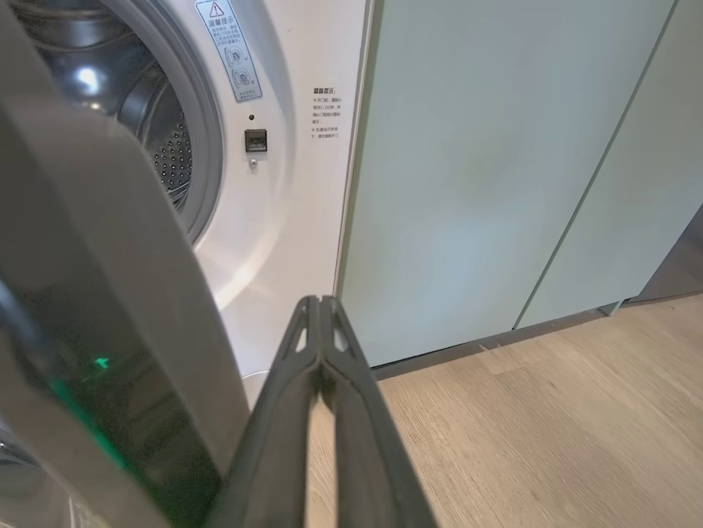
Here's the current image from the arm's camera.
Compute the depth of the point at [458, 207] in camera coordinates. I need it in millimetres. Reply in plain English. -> In this image, the depth of the point at [458, 207] is roughly 495 millimetres.
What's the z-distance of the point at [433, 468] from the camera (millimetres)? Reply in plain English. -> The estimated depth of the point at [433, 468] from the camera is 606 millimetres.
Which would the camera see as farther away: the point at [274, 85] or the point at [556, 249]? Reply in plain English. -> Comparing how far the point at [274, 85] and the point at [556, 249] are from the camera, the farther is the point at [556, 249].
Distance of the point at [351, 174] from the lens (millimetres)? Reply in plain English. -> The camera's distance to the point at [351, 174] comes out to 395 millimetres.
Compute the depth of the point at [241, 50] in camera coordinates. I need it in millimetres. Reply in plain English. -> The image puts the point at [241, 50] at a depth of 293 millimetres.
